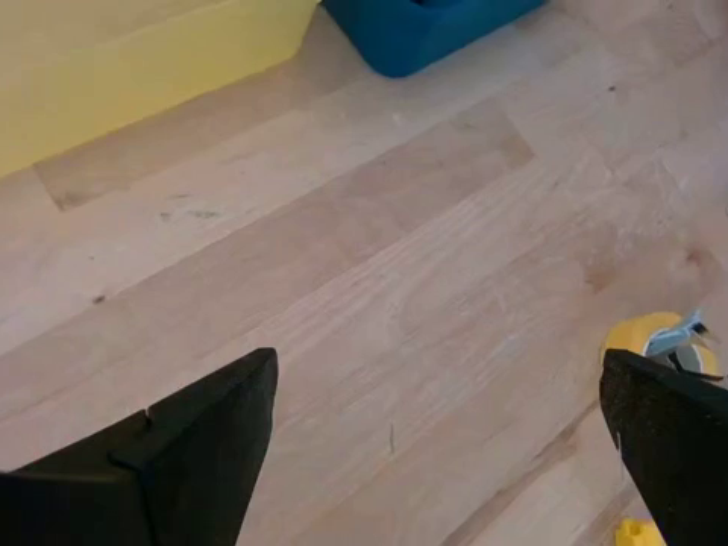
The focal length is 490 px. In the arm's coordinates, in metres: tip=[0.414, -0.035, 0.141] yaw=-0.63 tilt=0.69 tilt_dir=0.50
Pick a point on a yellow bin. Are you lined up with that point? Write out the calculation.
Yellow bin: at (32, 73)
Spot straight below the gripper: (312, 389)
Error right in the picture ~ -0.120 m
Error up in the picture ~ 0.109 m
Picture right, in the arm's axes = (cos(yaw), sin(yaw)) = (cos(-0.63), sin(-0.63)) = (0.808, -0.589)
Picture up, in the arm's axes = (-sin(yaw), cos(yaw)) = (0.589, 0.808)
Move = error right * picture right + error up * picture up = -0.120 * (0.808, -0.589) + 0.109 * (0.589, 0.808) = (-0.033, 0.159) m
Goal = tip + move = (0.414, -0.035) + (-0.033, 0.159) = (0.381, 0.124) m
Length of the move = sqrt((-0.033)**2 + 0.159**2) = 0.162 m
Lined up (within 0.02 m)? 0.162 >= 0.02, so no
